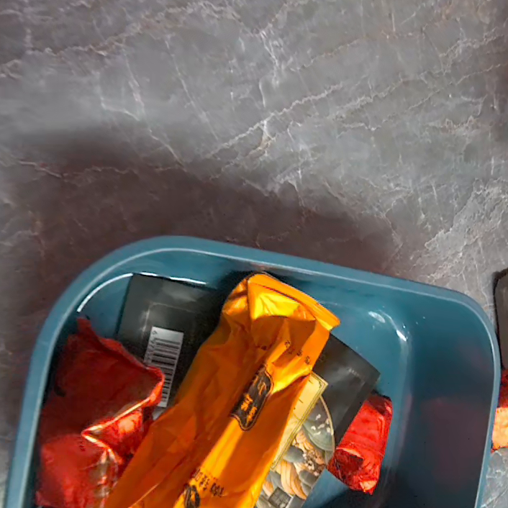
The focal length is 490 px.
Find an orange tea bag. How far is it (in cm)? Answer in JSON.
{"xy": [186, 493], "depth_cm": 18.9}
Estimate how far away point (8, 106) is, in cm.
20.6
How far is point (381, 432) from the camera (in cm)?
27.3
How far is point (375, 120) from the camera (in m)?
0.305
